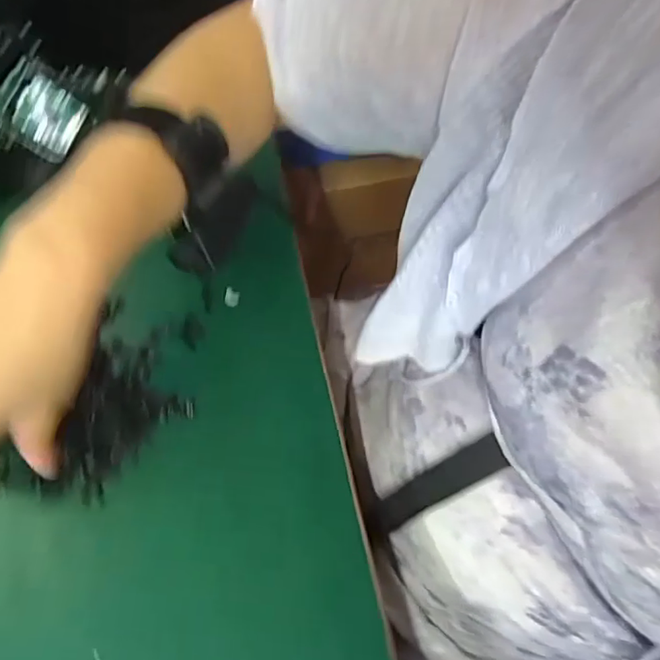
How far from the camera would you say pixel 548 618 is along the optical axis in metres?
0.349

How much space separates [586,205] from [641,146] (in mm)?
26

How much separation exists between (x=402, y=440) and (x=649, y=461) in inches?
7.58

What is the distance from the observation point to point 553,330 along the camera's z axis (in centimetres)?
24.0

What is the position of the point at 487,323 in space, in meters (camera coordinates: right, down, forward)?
(0.076, -0.005, 0.283)

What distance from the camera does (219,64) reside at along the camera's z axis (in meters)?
0.271

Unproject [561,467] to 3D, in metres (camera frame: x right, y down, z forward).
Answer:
(0.095, 0.058, 0.249)

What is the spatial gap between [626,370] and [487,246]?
73mm

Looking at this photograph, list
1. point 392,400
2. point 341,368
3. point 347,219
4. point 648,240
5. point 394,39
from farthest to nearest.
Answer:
point 347,219 → point 341,368 → point 392,400 → point 394,39 → point 648,240

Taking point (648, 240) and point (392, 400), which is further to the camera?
point (392, 400)

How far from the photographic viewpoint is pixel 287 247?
0.439 meters

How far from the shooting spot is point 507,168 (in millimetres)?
227

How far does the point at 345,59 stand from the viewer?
0.805ft

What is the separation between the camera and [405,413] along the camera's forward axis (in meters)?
0.401

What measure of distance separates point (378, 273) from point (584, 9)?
88.7 centimetres

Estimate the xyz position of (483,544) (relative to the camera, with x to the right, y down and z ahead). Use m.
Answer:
(0.089, 0.131, 0.352)

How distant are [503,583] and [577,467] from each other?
0.489 ft

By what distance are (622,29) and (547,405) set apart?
0.482 feet

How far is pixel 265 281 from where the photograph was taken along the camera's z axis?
17.73 inches

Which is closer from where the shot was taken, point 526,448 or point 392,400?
point 526,448

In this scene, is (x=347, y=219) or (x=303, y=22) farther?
(x=347, y=219)

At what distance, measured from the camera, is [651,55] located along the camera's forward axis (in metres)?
0.176

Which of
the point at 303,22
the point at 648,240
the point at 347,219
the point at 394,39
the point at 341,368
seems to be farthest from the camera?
the point at 347,219
